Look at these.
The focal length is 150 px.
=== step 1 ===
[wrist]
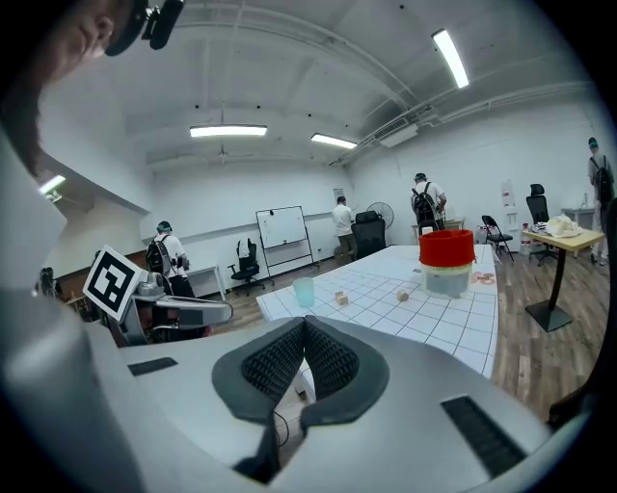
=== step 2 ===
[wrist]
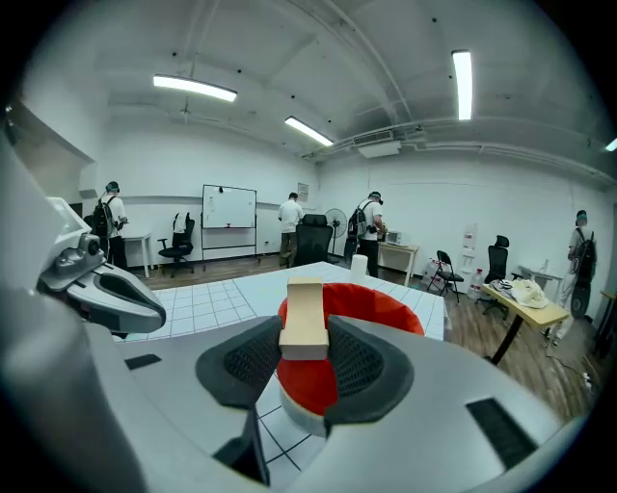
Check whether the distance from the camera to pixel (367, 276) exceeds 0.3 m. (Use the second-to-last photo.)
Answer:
yes
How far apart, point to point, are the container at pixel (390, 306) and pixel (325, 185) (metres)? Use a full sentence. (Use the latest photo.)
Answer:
The straight-line distance between the container at pixel (390, 306) and pixel (325, 185) is 4.89 m.
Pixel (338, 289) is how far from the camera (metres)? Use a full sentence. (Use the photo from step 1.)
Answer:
In camera coordinates, pixel (338, 289) has a depth of 0.63 m.
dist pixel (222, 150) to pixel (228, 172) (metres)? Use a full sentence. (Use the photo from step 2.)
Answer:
Taking depth into account, pixel (222, 150) and pixel (228, 172) are 0.55 m apart.
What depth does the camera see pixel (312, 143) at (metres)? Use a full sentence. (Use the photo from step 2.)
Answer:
The camera sees pixel (312, 143) at a depth of 3.68 m.
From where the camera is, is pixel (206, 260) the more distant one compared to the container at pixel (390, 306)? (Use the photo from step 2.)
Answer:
yes
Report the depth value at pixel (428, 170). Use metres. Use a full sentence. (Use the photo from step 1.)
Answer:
The distance between the camera and pixel (428, 170) comes out to 2.66 m.
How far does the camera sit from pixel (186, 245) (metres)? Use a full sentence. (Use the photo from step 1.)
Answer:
The z-distance from the camera to pixel (186, 245) is 2.71 m.
